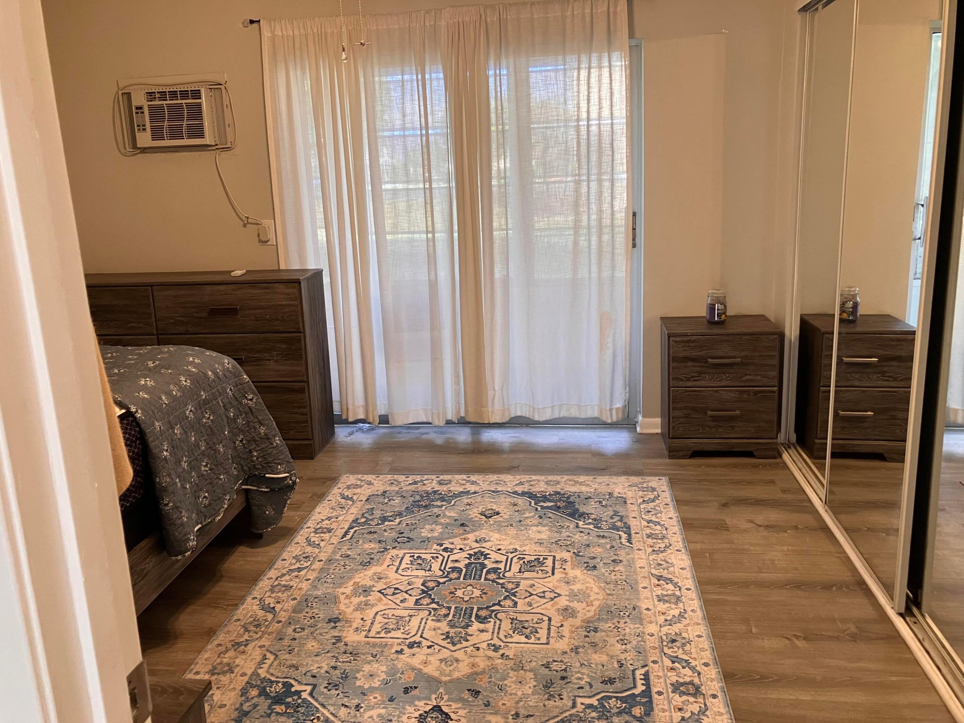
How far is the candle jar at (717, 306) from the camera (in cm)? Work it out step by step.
Edges: (716, 289), (716, 322)
Real size ≈ 16.7 cm
Size in pixels = 322 - 289 = 33 px
Focal length ≈ 780 px
Depth = focal length · real size / size in pixels = 780 · 16.7 / 33 = 394.7 cm
